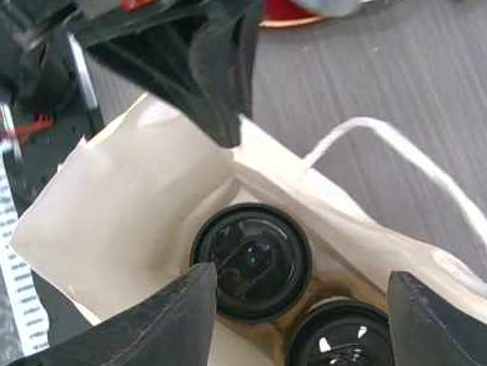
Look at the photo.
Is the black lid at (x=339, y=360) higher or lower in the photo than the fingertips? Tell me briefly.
In the photo, the black lid at (x=339, y=360) appears lower than the fingertips.

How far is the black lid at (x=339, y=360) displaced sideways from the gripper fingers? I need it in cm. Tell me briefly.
About 2.3cm right, I think.

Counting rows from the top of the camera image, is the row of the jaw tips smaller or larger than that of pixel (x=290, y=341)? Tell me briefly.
The row number is smaller for the jaw tips.

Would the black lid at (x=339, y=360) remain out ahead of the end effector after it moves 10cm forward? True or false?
False.

